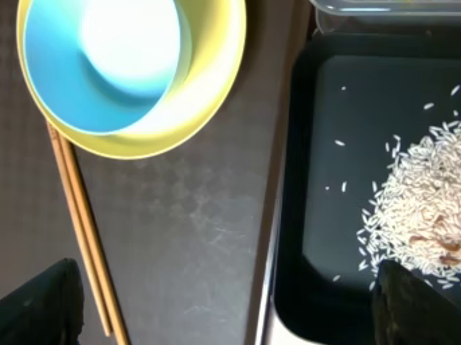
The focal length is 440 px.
To bring the tool in line with the black tray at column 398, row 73, nudge it right.
The axial distance from the jaws to the black tray is 19.0 cm.
